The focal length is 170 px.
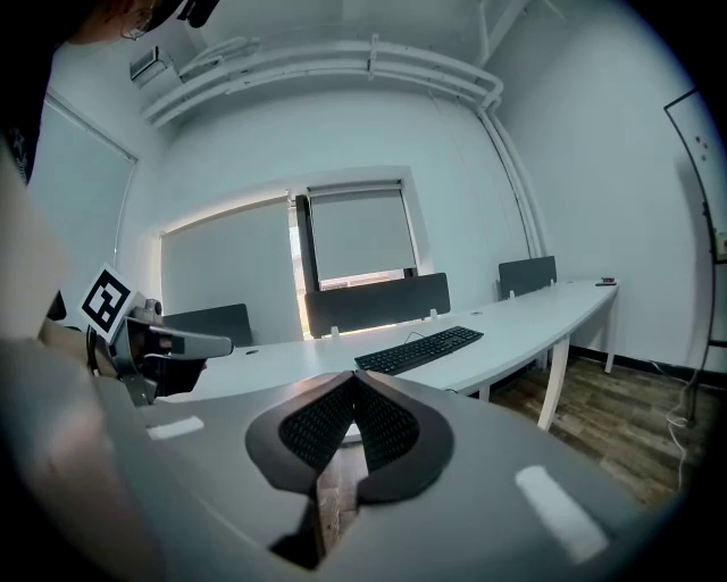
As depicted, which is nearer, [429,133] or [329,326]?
[329,326]

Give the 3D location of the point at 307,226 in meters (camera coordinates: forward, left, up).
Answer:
(1.149, 0.384, 0.429)

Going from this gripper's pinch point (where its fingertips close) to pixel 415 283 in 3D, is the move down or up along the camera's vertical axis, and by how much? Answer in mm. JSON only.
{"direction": "up", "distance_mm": 72}

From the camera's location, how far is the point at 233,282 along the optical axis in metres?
0.99

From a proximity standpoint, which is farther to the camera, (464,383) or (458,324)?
(458,324)

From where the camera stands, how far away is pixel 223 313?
0.81 metres

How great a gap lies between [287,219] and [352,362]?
97.6cm

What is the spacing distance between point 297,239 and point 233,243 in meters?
0.45

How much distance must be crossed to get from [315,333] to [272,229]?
741mm

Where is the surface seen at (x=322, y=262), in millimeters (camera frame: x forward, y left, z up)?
(1116, 262, 168)

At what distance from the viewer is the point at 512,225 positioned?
109.6 centimetres

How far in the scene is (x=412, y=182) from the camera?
1.01 meters

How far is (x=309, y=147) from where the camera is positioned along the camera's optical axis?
94.5cm

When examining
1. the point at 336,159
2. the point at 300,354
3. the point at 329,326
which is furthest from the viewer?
the point at 336,159

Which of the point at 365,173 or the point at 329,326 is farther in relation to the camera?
the point at 365,173

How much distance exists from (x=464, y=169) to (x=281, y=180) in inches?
52.38

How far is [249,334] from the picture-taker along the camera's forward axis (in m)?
0.83

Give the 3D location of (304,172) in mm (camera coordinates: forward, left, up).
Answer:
(938, 356, 728)

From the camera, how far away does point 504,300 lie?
93.4 centimetres

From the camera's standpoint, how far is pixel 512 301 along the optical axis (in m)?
0.86

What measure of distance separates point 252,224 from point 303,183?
446 millimetres

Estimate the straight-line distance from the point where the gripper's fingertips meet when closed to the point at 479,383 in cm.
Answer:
38.6

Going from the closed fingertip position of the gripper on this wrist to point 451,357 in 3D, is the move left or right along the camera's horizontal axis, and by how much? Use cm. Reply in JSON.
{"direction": "right", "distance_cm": 26.4}

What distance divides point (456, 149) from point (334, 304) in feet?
4.97

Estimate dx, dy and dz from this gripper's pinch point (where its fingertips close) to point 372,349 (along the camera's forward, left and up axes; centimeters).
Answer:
(50.7, -4.6, -17.8)

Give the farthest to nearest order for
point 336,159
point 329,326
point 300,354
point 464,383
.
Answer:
point 336,159
point 329,326
point 300,354
point 464,383

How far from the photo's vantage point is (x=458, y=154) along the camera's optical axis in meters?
1.06
